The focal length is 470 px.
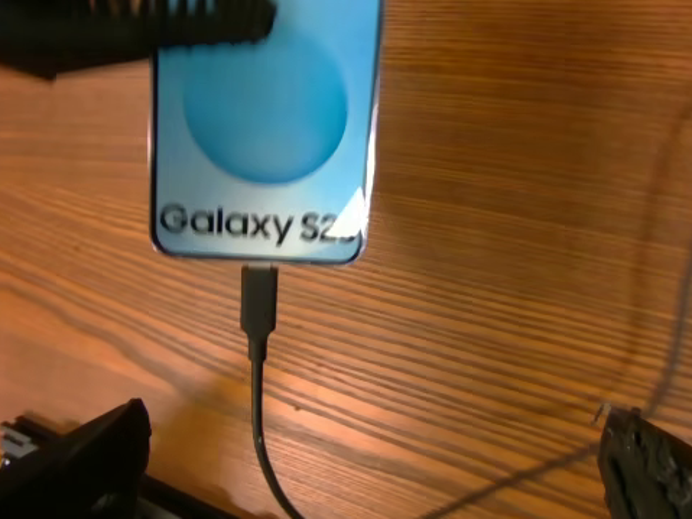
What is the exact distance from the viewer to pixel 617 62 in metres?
0.24

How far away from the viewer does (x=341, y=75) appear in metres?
0.15

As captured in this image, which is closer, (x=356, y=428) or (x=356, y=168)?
(x=356, y=168)

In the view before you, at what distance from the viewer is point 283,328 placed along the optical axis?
0.34 m

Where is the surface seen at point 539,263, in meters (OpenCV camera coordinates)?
(0.112, 0.002, 0.265)

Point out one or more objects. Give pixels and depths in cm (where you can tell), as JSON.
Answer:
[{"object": "phone", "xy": [265, 129], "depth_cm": 14.8}, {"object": "charger", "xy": [260, 418]}]

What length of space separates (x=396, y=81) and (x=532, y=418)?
222 mm

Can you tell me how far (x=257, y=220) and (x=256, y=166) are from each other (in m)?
0.02

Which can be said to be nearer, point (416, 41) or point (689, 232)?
point (689, 232)

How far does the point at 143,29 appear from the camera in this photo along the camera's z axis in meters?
0.14

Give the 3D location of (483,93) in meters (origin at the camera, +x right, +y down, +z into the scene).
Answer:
(0.081, -0.097, 0.269)

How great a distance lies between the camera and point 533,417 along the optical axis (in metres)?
0.28

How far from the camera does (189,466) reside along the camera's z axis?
1.314ft

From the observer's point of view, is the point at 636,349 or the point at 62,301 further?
the point at 62,301

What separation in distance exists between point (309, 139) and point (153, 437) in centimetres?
36.2

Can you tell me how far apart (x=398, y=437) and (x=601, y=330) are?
0.485 ft

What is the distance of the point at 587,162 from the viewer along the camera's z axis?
0.816 ft

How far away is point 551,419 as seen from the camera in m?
0.27
